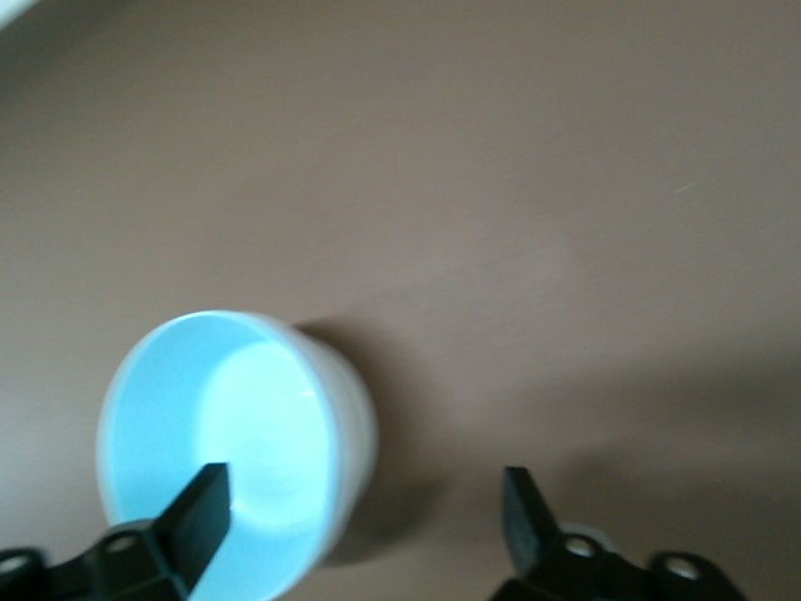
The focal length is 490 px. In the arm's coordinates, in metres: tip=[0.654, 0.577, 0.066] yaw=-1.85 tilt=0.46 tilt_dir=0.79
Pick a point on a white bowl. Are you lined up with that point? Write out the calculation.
White bowl: at (229, 387)
Spot straight below the gripper: (437, 442)
Gap right in the image ≈ -0.104 m
Gap up in the image ≈ 0.025 m
Image right, in the arm's axes = (cos(yaw), sin(yaw)) = (cos(-1.85), sin(-1.85)) = (-0.276, -0.961)
Image up, in the arm's axes = (-sin(yaw), cos(yaw)) = (0.961, -0.276)
Move = gap right · image right + gap up · image up = -0.104 · (-0.276, -0.961) + 0.025 · (0.961, -0.276) = (0.053, 0.093) m
Goal = tip + move = (0.654, 0.577) + (0.053, 0.093) = (0.707, 0.670) m
Distance to move = √(0.053² + 0.093²) = 0.107 m
Lined up (within 0.02 m)? 0.107 ≥ 0.02, so no
